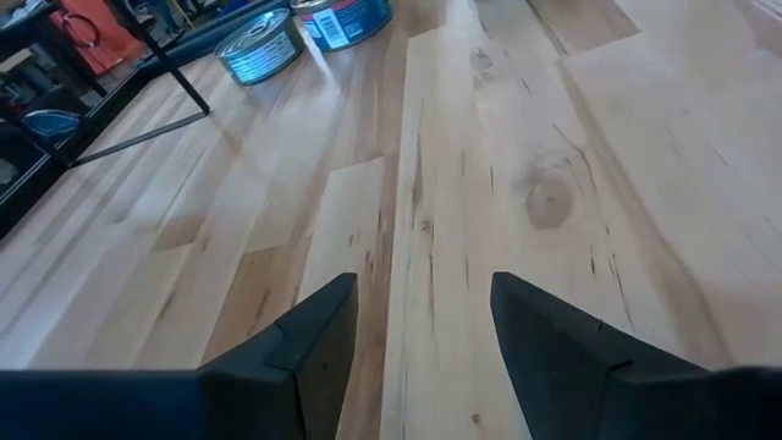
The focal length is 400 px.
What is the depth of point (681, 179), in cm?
13.9
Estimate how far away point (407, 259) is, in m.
0.164
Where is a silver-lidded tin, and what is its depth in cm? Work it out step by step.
Pixel: (262, 47)
Opposite edges: (227, 70), (294, 25)
Span in the image = √((294 − 227)² + (70 − 25)²) = 81 px
Real span ≈ 7.7 cm
Distance = focal length × real span ÷ span in the image = 400 × 7.7 ÷ 81 = 38.0 cm
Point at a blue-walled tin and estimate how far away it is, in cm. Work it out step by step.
Pixel: (340, 22)
Opposite edges: (304, 25), (384, 25)
Span in the image = 384 − 304 = 80 px
Real span ≈ 6.9 cm
Distance = focal length × real span ÷ span in the image = 400 × 6.9 ÷ 80 = 34.5 cm
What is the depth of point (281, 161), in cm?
26.0
